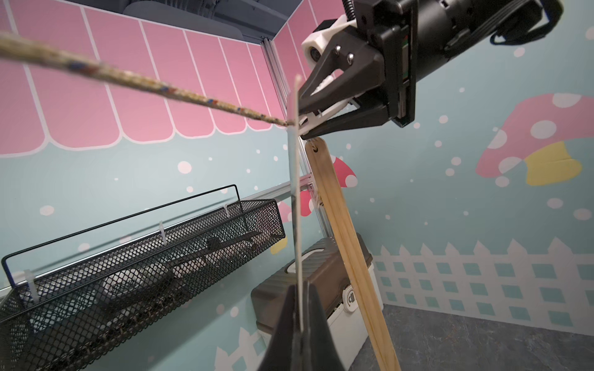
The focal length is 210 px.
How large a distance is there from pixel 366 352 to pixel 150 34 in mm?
925

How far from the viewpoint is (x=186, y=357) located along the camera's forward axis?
1.381 ft

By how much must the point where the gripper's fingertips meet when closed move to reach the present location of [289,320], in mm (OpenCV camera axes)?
(-4, -5, -23)

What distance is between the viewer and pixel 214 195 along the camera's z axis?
54.4 cm

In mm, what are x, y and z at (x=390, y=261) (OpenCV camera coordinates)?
(284, 238, 650)

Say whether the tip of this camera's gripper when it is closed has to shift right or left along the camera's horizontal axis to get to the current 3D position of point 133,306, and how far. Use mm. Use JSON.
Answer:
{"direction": "left", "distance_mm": 206}

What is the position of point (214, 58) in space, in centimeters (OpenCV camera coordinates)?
(-26.5, -35.3, 64.2)

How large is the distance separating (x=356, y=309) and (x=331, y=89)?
1.664ft

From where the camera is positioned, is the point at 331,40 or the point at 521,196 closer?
the point at 331,40

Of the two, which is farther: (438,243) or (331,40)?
(438,243)

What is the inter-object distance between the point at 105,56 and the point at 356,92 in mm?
589

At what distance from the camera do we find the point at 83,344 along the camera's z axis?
0.728 feet

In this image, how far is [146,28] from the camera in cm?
52.9

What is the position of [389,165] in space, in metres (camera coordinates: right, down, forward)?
(0.255, -0.037, 0.587)

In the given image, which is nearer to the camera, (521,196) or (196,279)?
(196,279)

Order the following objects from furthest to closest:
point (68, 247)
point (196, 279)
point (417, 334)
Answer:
point (417, 334) > point (68, 247) > point (196, 279)

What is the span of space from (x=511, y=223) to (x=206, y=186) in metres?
0.706

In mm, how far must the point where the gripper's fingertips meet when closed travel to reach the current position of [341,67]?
171

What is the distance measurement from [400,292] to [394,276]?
0.049 meters

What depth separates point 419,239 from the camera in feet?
1.896

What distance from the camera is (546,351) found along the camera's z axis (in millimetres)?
376

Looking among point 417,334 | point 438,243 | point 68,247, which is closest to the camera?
point 68,247

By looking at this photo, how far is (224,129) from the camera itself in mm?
613

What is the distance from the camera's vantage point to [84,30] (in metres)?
0.444

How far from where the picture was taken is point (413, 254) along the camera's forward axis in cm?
59.7

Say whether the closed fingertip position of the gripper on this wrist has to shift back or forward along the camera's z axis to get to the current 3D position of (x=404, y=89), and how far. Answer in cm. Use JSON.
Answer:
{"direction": "forward", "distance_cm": 7.6}

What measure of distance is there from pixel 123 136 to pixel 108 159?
0.185 ft
